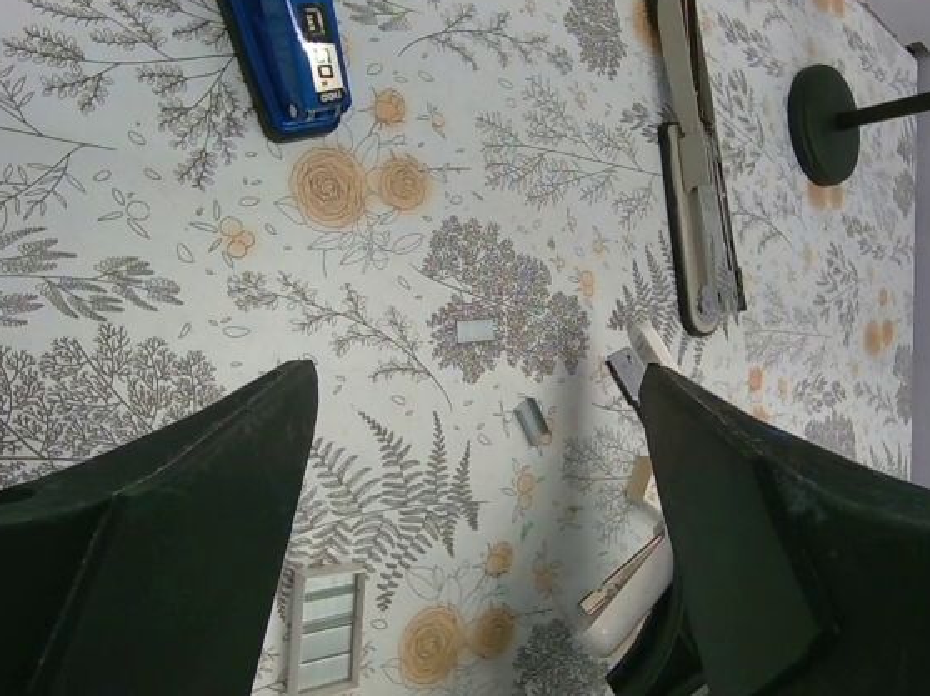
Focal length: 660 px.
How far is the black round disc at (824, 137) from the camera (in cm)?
62.2
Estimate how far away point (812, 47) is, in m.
0.625
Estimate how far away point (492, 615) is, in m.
0.359
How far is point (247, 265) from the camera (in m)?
0.286
